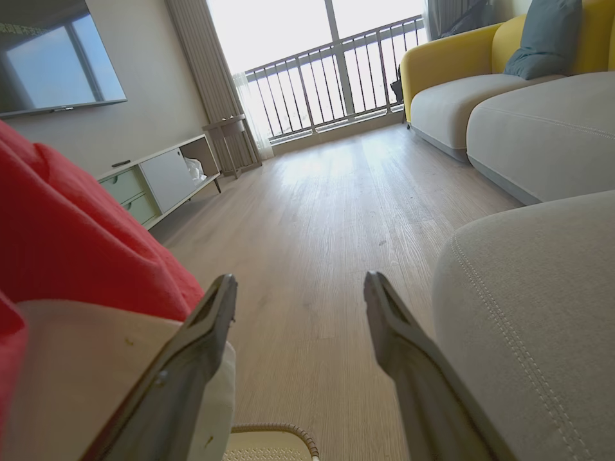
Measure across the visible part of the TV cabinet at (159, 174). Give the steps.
True size ≈ 33.8 cm
Edge pixels: (150, 156), (177, 207)
Size in pixels = √((177 - 150)² + (207 - 156)²) = 58 px
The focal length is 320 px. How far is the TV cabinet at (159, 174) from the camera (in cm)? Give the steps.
Distance = focal length × true size / size in pixels = 320 × 33.8 / 58 = 186.5 cm
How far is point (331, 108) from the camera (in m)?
3.525
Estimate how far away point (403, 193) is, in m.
1.526
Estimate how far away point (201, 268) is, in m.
1.428
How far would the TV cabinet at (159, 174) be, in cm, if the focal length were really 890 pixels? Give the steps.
Distance = focal length × true size / size in pixels = 890 × 33.8 / 58 = 518.7 cm
